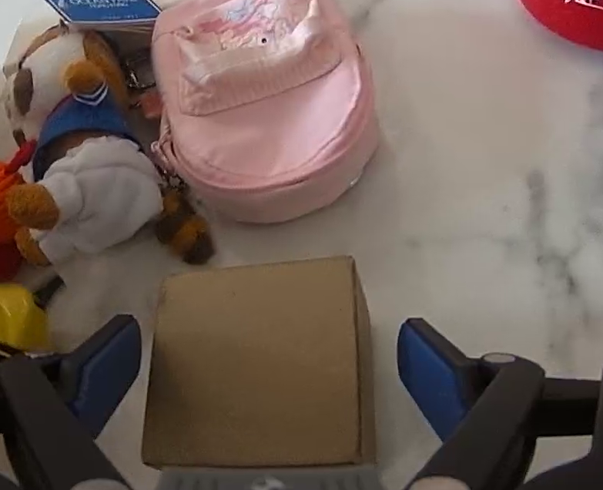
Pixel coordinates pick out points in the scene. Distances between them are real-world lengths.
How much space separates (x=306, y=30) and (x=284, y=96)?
0.091 feet

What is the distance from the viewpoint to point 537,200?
8.18 inches

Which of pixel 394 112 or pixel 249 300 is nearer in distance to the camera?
pixel 249 300

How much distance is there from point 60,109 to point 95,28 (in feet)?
0.16

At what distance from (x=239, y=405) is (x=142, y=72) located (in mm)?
183

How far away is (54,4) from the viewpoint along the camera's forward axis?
0.23 m

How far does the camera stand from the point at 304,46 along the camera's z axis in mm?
211

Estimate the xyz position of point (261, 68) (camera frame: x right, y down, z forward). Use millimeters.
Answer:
(-15, -66, 212)

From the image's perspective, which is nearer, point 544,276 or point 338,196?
point 544,276

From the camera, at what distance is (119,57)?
25.2 cm

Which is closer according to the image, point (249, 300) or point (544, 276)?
point (249, 300)

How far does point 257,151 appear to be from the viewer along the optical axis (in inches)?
8.12

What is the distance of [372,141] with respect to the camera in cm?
21.6

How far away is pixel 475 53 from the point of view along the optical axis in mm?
252

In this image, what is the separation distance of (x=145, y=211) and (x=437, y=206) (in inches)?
4.38

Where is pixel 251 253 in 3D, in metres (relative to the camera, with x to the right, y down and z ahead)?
(-0.019, 0.003, 0.225)

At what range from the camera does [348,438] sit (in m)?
0.12
